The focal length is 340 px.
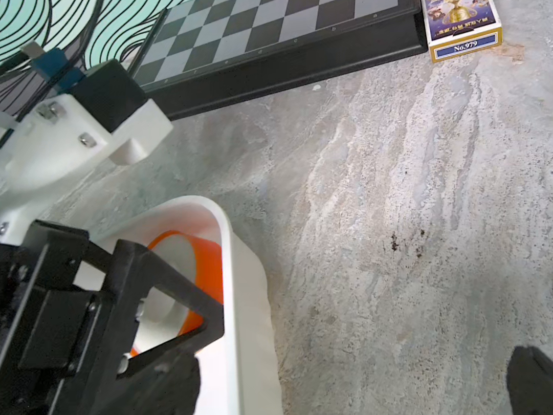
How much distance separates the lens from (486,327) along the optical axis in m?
0.174

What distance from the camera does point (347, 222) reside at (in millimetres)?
248

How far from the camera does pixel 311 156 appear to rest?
29.6 centimetres

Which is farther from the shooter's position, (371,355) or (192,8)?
(192,8)

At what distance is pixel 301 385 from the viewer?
21.4cm

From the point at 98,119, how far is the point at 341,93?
0.200 meters

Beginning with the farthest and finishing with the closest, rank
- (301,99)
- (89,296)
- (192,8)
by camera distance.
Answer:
(192,8) > (301,99) > (89,296)

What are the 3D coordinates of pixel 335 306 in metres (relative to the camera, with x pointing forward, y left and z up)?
(0.224, -0.040, -0.058)

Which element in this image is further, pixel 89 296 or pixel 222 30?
pixel 222 30

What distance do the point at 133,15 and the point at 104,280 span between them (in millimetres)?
492

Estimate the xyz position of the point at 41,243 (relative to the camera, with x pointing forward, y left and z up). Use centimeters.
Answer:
(16.9, 9.5, -1.3)

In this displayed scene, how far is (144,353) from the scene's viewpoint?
19.2cm

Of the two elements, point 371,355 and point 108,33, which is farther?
point 108,33

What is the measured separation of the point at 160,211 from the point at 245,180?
0.086 metres

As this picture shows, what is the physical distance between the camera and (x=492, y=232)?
0.629 ft

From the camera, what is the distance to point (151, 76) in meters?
0.421

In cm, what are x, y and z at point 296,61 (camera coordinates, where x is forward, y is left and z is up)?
(33.3, -2.1, 13.5)

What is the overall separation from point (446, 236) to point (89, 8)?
58.9 cm

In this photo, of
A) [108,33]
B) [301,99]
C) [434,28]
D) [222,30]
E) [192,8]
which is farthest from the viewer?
[108,33]

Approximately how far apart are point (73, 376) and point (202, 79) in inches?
11.10

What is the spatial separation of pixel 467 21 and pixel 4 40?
25.91 inches

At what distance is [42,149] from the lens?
0.195m

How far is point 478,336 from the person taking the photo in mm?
175
